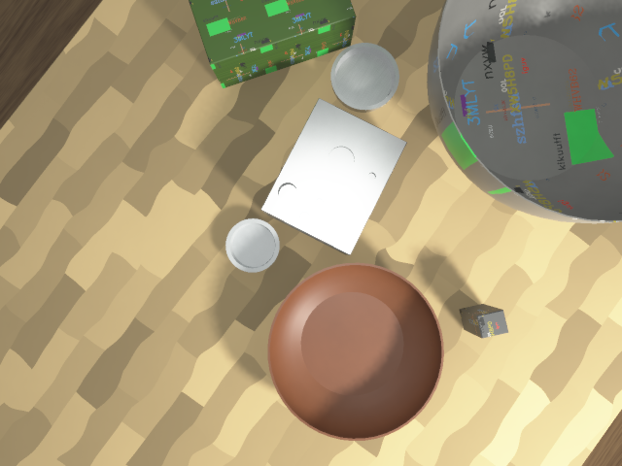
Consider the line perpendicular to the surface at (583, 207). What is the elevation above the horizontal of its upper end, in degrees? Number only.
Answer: 26
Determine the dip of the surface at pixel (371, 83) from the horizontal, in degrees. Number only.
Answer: 0
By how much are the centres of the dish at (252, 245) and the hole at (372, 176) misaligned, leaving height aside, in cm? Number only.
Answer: 12.9
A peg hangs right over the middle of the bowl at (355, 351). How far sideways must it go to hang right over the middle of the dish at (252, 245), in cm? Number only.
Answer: 13.8
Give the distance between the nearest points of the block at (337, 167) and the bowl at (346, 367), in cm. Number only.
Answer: 0.7
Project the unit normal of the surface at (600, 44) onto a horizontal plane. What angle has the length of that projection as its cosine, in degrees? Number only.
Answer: 44
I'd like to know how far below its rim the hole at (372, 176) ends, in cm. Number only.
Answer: 0.5
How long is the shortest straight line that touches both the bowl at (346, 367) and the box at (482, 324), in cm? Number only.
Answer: 3.2
